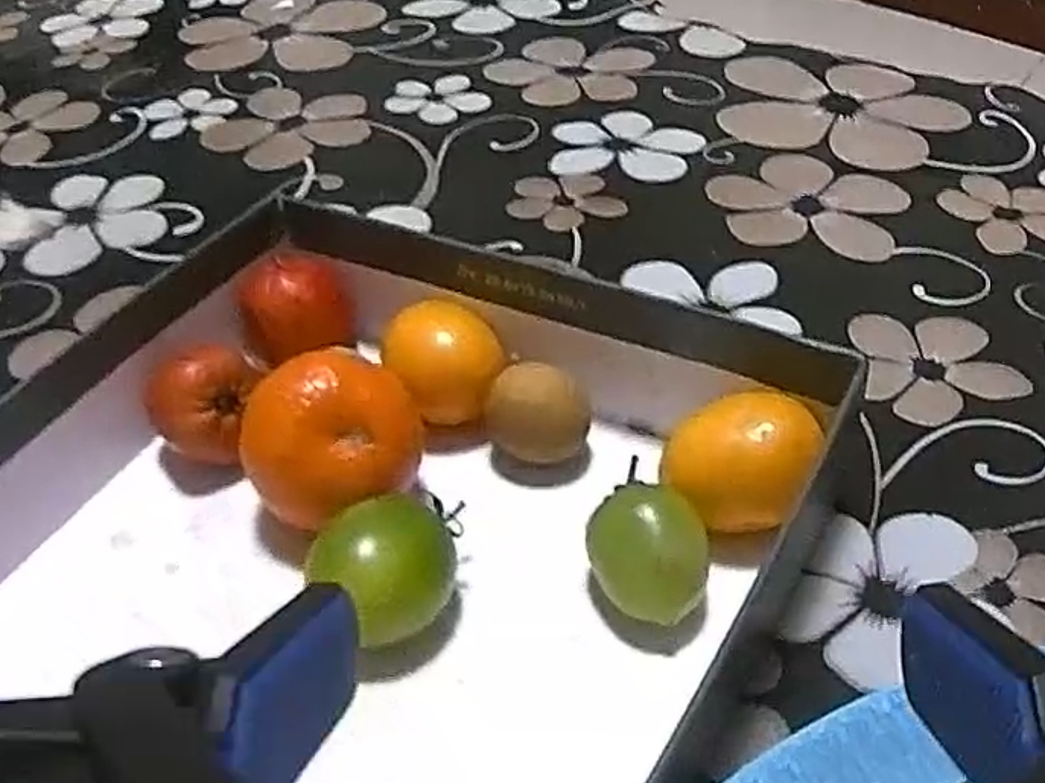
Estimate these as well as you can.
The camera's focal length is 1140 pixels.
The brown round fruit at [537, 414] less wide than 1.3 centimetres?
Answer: No
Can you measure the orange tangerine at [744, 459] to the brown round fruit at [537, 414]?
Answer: Roughly 5.4 centimetres
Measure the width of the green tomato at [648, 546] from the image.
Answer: Roughly 2.6 centimetres
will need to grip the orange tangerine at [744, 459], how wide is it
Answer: Roughly 3.3 centimetres
